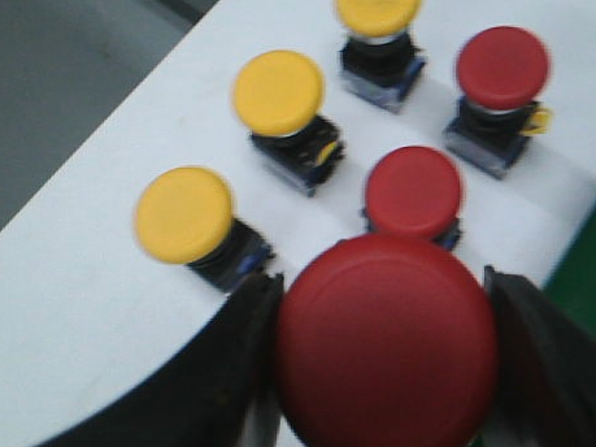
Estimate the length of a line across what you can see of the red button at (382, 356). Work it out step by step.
Real span: about 3.6 cm
Opposite edges: (277, 356), (496, 356)
Span in the image = 496 - 277 = 219 px
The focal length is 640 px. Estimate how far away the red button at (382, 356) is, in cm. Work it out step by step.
Distance = focal length * real span / span in the image = 640 * 3.6 / 219 = 10.5 cm
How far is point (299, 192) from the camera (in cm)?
32.3
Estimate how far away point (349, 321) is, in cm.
10.5
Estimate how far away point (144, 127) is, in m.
0.342
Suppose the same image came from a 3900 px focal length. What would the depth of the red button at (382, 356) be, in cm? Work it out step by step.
Distance = focal length * real span / span in the image = 3900 * 3.6 / 219 = 64.1 cm
